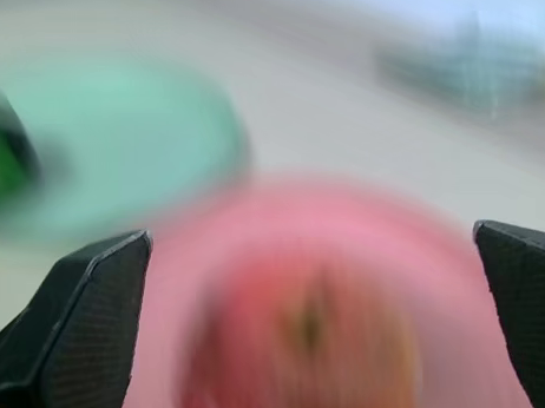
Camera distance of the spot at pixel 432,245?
24.1 cm
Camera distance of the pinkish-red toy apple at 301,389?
17.3 cm
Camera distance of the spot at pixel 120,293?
8.2 cm
